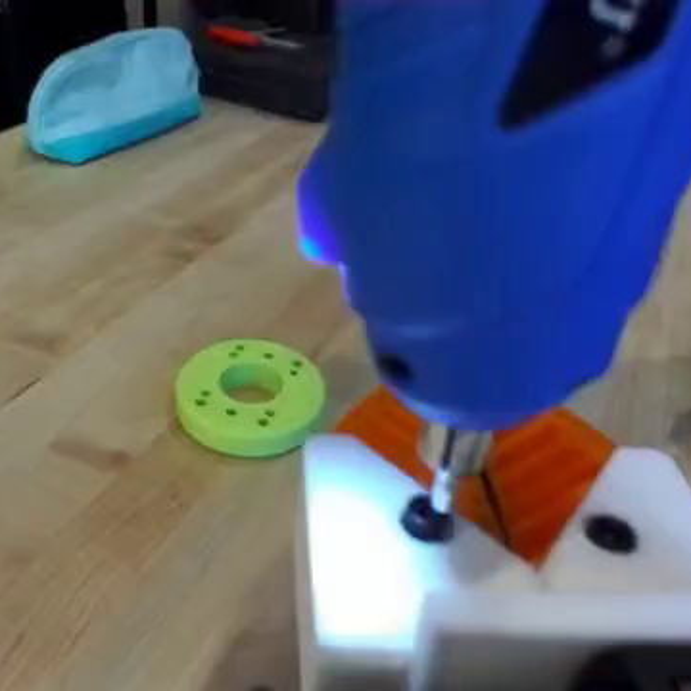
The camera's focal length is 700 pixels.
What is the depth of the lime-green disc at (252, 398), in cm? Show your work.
Real size ≈ 8.7 cm
Opposite edges: (175, 398), (325, 398)
Apparent size = 325 - 175 = 150 px
Distance = focal length × real size / apparent size = 700 × 8.7 / 150 = 40.6 cm
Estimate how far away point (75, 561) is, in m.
0.330
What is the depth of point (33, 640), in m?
0.298
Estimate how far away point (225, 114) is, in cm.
82.6
